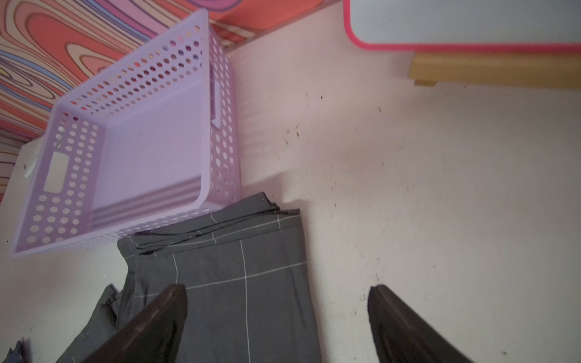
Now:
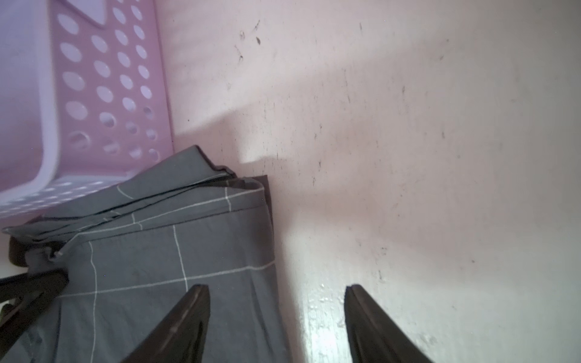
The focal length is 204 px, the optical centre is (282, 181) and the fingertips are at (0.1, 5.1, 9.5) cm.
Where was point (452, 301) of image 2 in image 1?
[425, 294]
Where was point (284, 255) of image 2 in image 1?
[312, 264]
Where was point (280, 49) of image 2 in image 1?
[311, 139]
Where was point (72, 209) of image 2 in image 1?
[173, 229]
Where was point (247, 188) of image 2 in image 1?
[292, 214]
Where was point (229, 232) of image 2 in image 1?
[279, 242]
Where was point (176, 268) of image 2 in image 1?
[240, 270]
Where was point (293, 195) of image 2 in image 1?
[317, 224]
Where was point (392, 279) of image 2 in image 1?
[385, 280]
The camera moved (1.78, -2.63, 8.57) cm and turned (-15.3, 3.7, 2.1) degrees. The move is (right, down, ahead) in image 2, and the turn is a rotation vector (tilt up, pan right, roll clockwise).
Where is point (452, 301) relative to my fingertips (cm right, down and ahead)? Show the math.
Same point in image 1: (425, 294)
Lens distortion: small
Without the rotation = (425, 294) rotated by (15.3, -3.7, -2.1) degrees = (397, 224)
Disparity in y = 224 - 301 = -77 px
Pixels from centre = 224 - 181 = 43 px
Depth = (focal length · move down - pixels from centre · move ahead) / disparity = (204 · (-2.63) - 43 · 8.57) / (-77) = (-536.52 - 368.51) / (-77) = -905.03 / (-77) = 11.8 cm
Right of the camera ≈ 9.9 cm
Down from the camera ≈ 6.5 cm
Offset = (right, down, depth) - fingertips = (9.9, 6.5, 11.8) - (0.1, 5.1, 9.5) = (9.8, 1.4, 2.3) cm
Between the fingers? no
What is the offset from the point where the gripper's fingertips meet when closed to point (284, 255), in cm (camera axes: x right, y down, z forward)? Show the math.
Same point in image 1: (312, 264)
Lens distortion: small
Without the rotation = (312, 264) rotated by (15.3, -3.7, -2.1) degrees = (299, 204)
Disparity in y = 204 - 255 = -51 px
Pixels from centre = 204 - 181 = 23 px
Depth = (focal length · move down - pixels from centre · move ahead) / disparity = (204 · (-2.63) - 23 · 8.57) / (-51) = (-536.52 - 197.11) / (-51) = -733.63 / (-51) = 14.4 cm
Right of the camera ≈ 0.2 cm
Down from the camera ≈ 4.9 cm
Offset = (right, down, depth) - fingertips = (0.2, 4.9, 14.4) - (0.1, 5.1, 9.5) = (0.1, -0.2, 4.9) cm
Between the fingers? no
